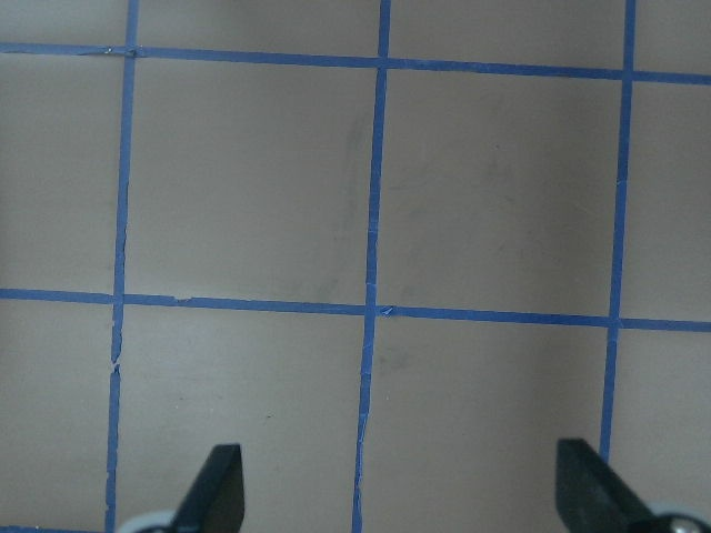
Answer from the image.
How far is point [278, 178] from where the picture was taken? A rough figure will do.
The estimated depth of point [278, 178] from the camera is 0.50 metres.
Please verify whether the lens is less than 1.1 metres from point [108, 335].
yep
Check whether the distance from the camera to point [431, 459] exceeds 1 metre.
nope
Work out how far point [586, 22] is from the camera's viewpoint. A rough figure will do.
As far as I can tell, point [586, 22] is 0.49 metres from the camera.
Give me the range from the camera to point [654, 472]. A rough figure will do.
The distance between the camera and point [654, 472] comes out to 0.51 metres.
